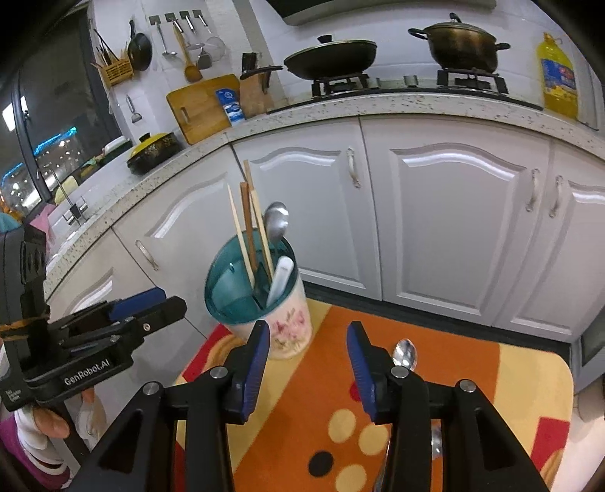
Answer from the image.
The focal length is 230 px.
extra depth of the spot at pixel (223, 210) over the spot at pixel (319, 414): 491 millimeters
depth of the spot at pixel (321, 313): 347 millimeters
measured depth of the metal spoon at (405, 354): 248 millimeters
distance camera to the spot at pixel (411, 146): 415 millimeters
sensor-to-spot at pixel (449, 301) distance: 662 millimeters
